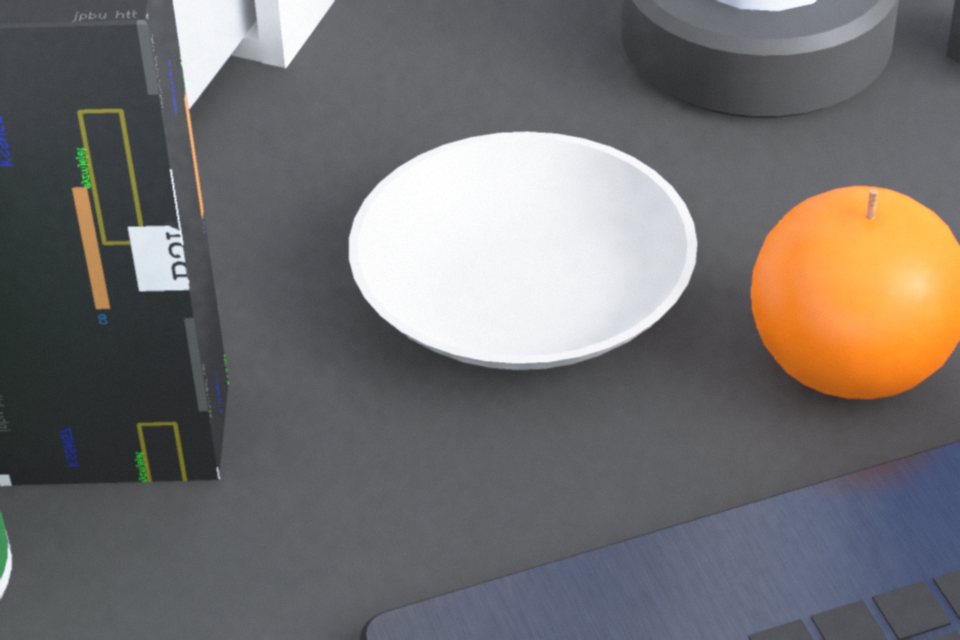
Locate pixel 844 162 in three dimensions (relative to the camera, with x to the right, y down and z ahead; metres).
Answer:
(0.129, -0.056, 0.760)

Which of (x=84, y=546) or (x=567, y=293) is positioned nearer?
(x=84, y=546)

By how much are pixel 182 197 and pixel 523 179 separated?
6.86 inches

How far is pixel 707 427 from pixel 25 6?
0.25 meters

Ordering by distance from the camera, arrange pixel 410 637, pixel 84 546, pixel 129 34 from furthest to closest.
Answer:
pixel 84 546 → pixel 410 637 → pixel 129 34

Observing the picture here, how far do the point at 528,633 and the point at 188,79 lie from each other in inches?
10.65

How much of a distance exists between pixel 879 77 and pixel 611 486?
228 mm

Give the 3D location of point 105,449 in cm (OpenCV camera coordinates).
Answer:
(-11.2, 3.9, 64.5)

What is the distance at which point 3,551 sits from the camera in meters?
0.62

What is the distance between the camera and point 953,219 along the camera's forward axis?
2.415 feet

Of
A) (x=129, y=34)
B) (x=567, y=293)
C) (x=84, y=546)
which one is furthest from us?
(x=567, y=293)

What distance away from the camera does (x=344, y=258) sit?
0.73 meters

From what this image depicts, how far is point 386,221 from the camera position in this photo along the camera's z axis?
0.71 meters

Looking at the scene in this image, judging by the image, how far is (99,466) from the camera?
65.0cm

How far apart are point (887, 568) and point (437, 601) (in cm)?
12.8

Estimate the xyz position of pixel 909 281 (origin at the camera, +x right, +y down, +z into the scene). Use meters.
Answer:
(0.126, -0.011, 0.634)

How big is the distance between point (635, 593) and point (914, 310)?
0.12 meters

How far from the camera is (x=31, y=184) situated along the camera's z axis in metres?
0.57

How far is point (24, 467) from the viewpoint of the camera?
0.65m

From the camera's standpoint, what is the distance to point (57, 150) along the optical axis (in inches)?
22.29

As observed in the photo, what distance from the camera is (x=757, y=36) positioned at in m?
0.76
